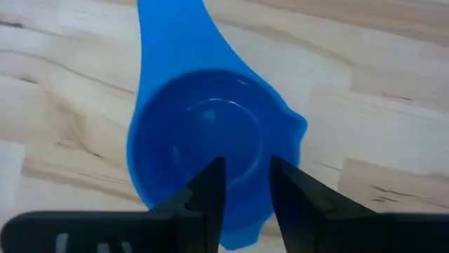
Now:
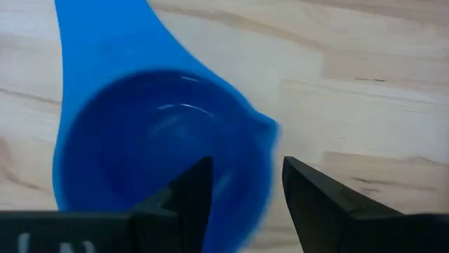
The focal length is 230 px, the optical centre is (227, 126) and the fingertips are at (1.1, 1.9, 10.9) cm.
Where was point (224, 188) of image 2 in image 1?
[250, 175]
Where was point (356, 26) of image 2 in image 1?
[386, 47]
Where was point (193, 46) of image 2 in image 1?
[243, 54]
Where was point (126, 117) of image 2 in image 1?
[181, 108]
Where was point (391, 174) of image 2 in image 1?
[409, 187]
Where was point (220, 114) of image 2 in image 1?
[258, 112]
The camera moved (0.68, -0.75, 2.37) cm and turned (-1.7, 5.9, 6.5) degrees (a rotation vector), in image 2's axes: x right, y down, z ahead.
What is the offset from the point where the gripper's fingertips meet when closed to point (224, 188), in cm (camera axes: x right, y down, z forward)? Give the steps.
In image 1: (250, 175)
Lens distortion: small
Corrected for the turn = (250, 175) rotated by (1.7, -5.9, -6.5) degrees = (231, 166)
Parallax in y = 166 - 188 = -22 px
Pixels from centre = 166 - 126 = 40 px
Depth = (focal length · move down - pixels from centre · move ahead) / parallax = (230 · (-0.75) - 40 · 2.37) / (-22) = (-172.5 - 94.8) / (-22) = -267.3 / (-22) = 12.2 cm
Right of the camera = (x - centre x) · depth / focal length = (224 - 227) · 12.2 / 230 = -0.2 cm
Down from the camera = (y - centre y) · depth / focal length = (188 - 126) · 12.2 / 230 = 3.3 cm
Offset = (right, down, depth) - fingertips = (-0.2, 3.3, 12.2) - (1.1, 1.9, 10.9) = (-1.3, 1.4, 1.3) cm
If I closed now, would that point be between the fingertips? maybe
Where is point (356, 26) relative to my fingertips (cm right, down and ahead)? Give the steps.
In image 1: (386, 47)
Lens distortion: small, but the parallax is too slight for a reliable depth
Estimated depth ≈ 14.0 cm
Right of the camera ≈ 8.0 cm
Down from the camera ≈ -6.2 cm
Offset = (right, down, depth) - fingertips = (8.0, -6.2, 14.0) - (1.1, 1.9, 10.9) = (6.9, -8.1, 3.1) cm
If I closed now, would that point be between the fingertips? no
